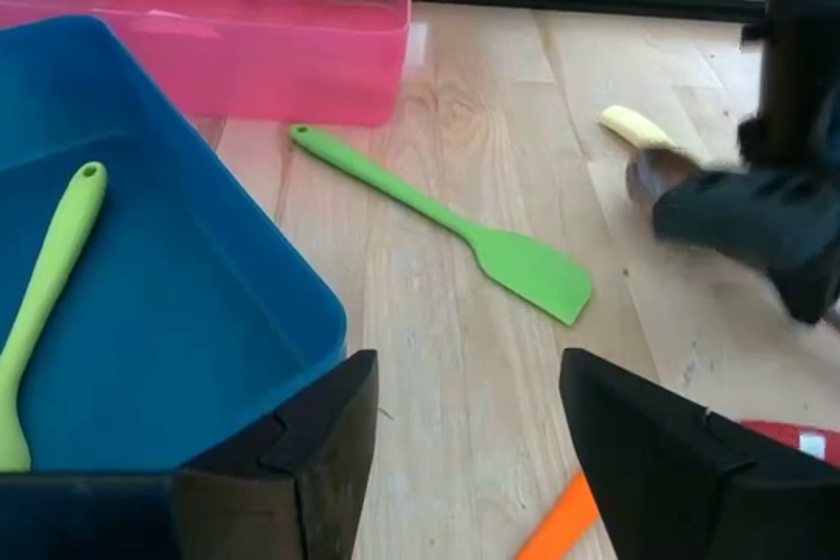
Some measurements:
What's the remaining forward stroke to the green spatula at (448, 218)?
18.2 centimetres
